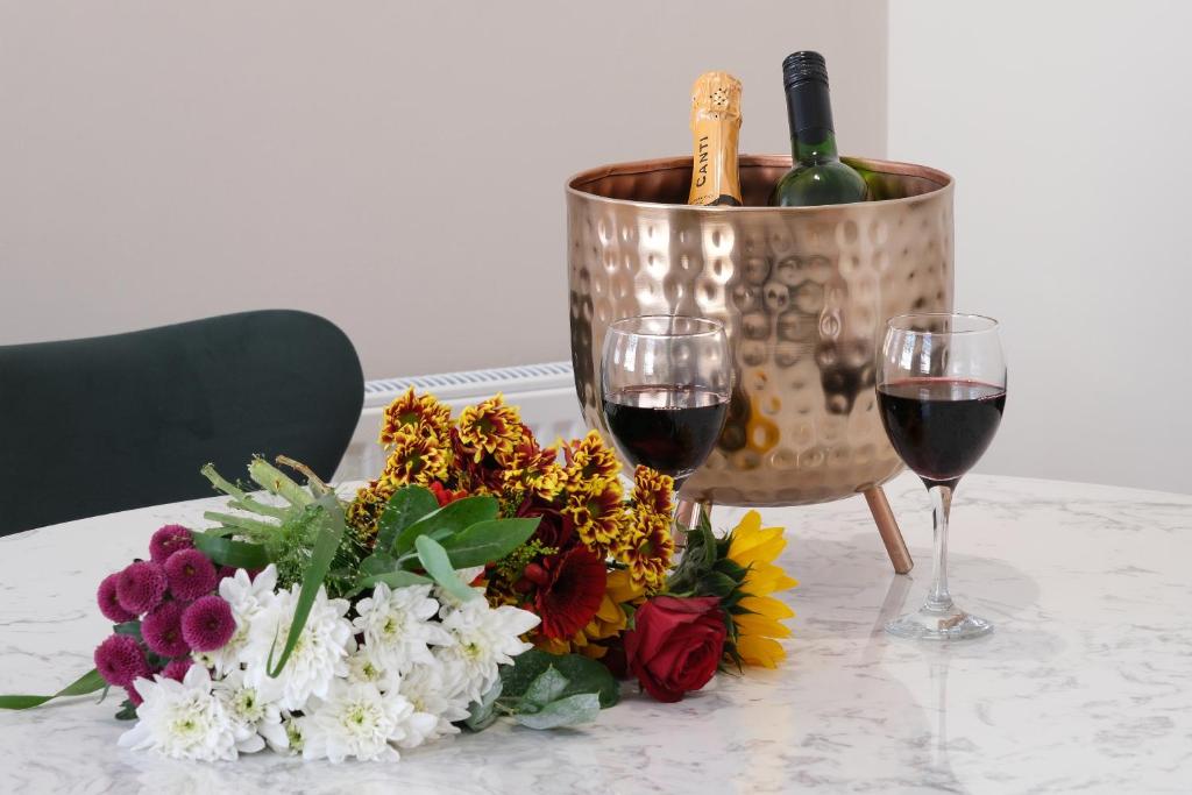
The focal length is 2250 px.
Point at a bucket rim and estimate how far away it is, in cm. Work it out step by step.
Pixel: (743, 162)
Edges: (563, 187), (953, 180)
Span in the image = √((953 − 563)² + (187 − 180)²) = 390 px
Actual span ≈ 25.7 cm
Distance from the camera = focal length × actual span ÷ span in the image = 2250 × 25.7 ÷ 390 = 148.3 cm
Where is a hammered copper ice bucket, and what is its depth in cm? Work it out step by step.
Pixel: (767, 309)
Edges: (567, 187), (900, 462)
Span in the image = √((900 − 567)² + (462 − 187)²) = 432 px
Actual span ≈ 25.9 cm
Distance from the camera = focal length × actual span ÷ span in the image = 2250 × 25.9 ÷ 432 = 134.9 cm
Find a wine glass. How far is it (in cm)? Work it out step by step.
Pixel: (939, 434)
Edges: (939, 639), (942, 312)
Span in the image = √((942 − 939)² + (639 − 312)²) = 327 px
Actual span ≈ 18.8 cm
Distance from the camera = focal length × actual span ÷ span in the image = 2250 × 18.8 ÷ 327 = 129.4 cm
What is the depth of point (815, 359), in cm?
134.4
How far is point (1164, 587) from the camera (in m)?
1.39
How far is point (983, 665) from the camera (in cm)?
127.2
